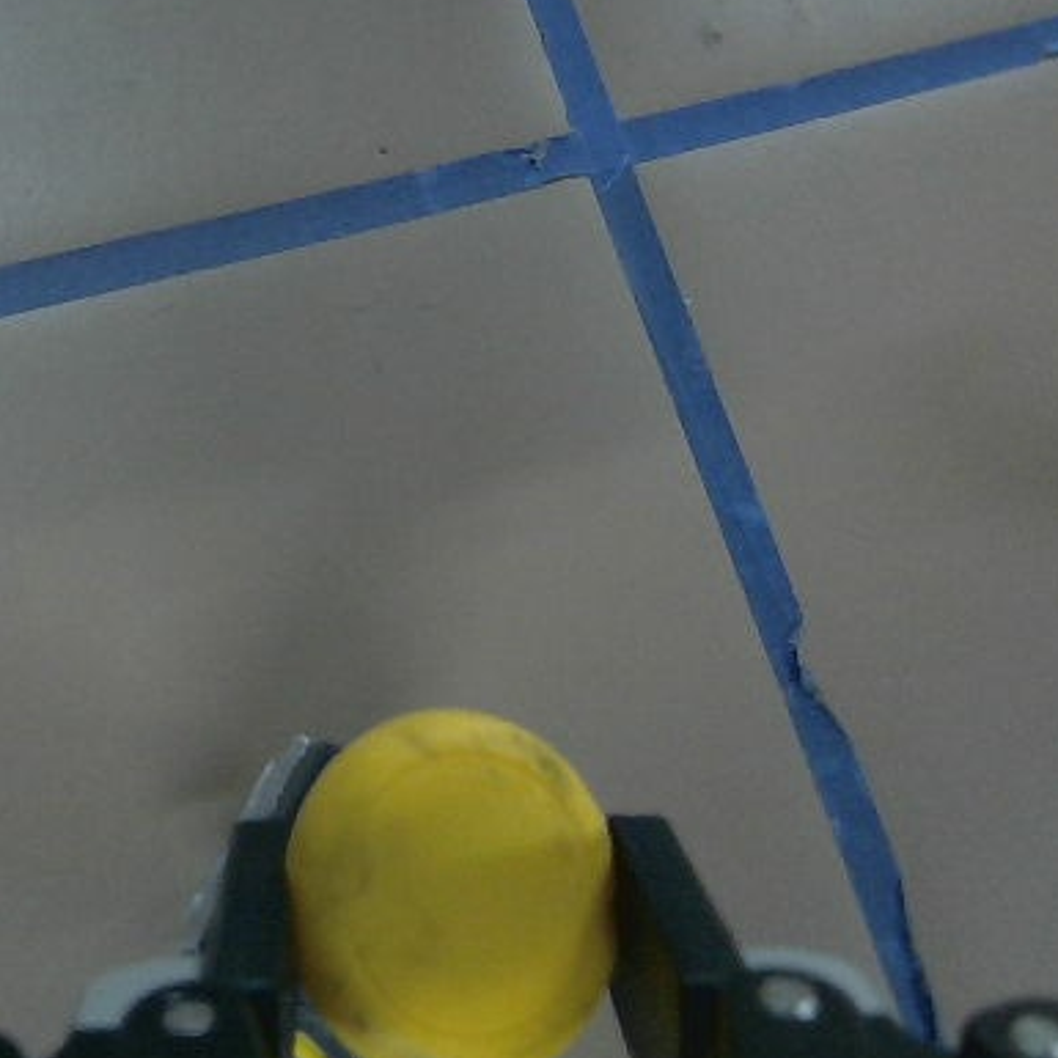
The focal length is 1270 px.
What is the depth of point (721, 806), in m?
0.238
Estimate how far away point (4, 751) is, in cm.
22.6
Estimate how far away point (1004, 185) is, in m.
0.277
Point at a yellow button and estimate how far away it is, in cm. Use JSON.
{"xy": [449, 853], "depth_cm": 14.3}
